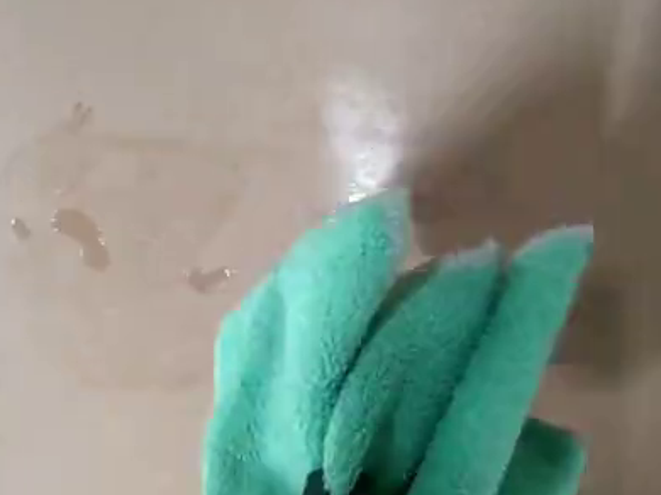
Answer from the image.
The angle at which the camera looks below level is 57°.
